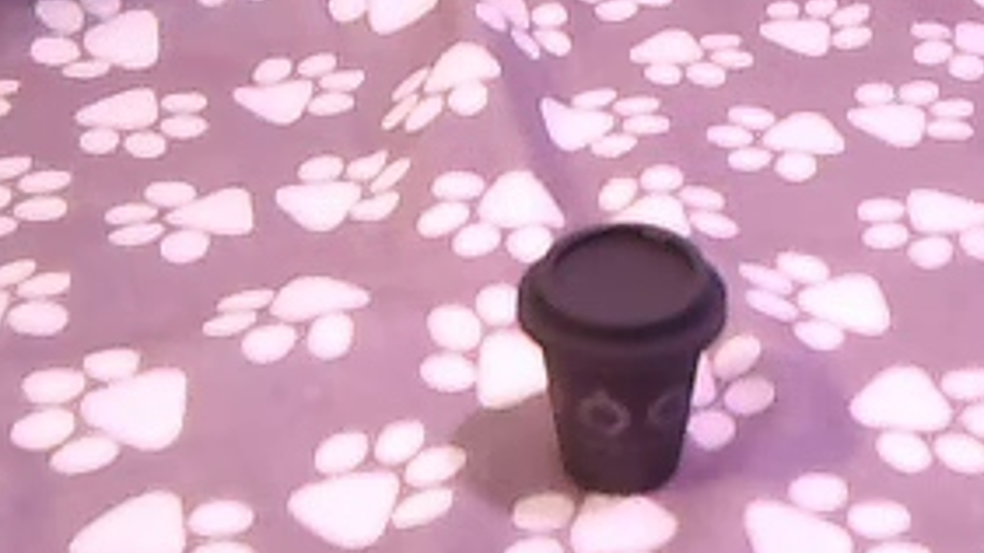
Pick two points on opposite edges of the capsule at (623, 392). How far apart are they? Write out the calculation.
True size ≈ 4.8 cm
Edges: (623, 225), (623, 495)
Apparent size = 495 - 225 = 270 px
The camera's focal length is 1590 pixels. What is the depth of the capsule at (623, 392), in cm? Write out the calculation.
Depth = focal length · true size / apparent size = 1590 · 4.8 / 270 = 28.3 cm
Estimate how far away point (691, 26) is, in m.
0.426
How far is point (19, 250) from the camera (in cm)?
34.1
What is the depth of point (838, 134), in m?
0.385
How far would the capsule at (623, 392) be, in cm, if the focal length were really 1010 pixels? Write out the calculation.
Depth = focal length · true size / apparent size = 1010 · 4.8 / 270 = 18.0 cm
